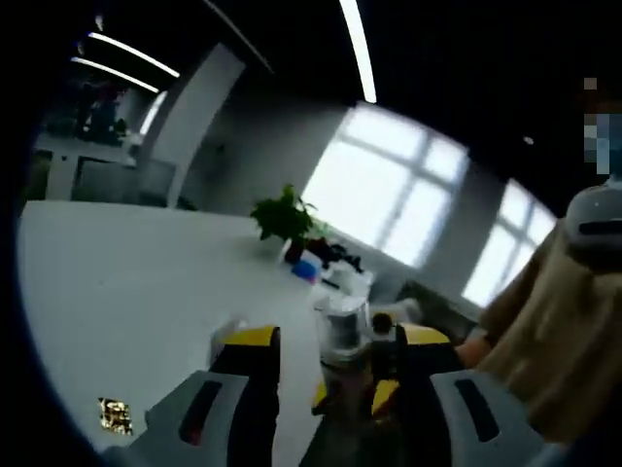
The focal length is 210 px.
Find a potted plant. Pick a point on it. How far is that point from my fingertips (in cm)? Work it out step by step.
Where the fingertips would meet: pixel (325, 319), depth ≈ 12.4 cm
Potted plant: pixel (282, 218), depth ≈ 105.3 cm
Ahead = object depth - fingertip depth = 105.3 - 12.4 = 92.9 cm
Right of the fingertips ≈ -24.6 cm
Down from the fingertips ≈ -15.9 cm
Total distance = √(ahead² + right² + down²) = √(92.9² + (-24.6)² + (-15.9)²) = 97.4 cm
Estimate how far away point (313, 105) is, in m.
2.348
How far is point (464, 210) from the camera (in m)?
2.072
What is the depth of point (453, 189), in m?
2.097
